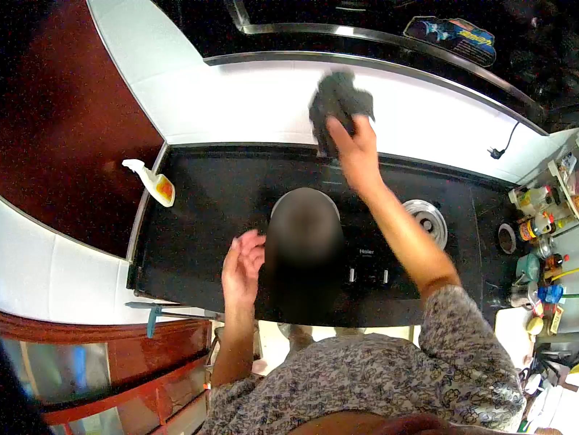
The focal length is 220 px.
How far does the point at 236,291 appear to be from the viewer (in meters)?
0.36

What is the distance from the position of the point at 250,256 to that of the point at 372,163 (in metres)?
0.28

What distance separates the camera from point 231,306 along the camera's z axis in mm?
354

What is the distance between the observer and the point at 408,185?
0.80 m

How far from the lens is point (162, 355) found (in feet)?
2.43

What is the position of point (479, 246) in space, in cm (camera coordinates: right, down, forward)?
(75.7, 11.5, 64.7)

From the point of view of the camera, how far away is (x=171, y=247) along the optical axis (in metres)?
0.74

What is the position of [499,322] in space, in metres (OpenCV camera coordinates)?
(0.797, 0.416, 0.492)

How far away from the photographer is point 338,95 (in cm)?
26.8

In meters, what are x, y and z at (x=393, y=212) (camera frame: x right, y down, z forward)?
(0.149, -0.007, 0.296)

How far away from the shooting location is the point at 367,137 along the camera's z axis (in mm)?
267

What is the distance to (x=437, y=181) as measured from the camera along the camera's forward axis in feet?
2.46

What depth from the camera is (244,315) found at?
0.36 metres
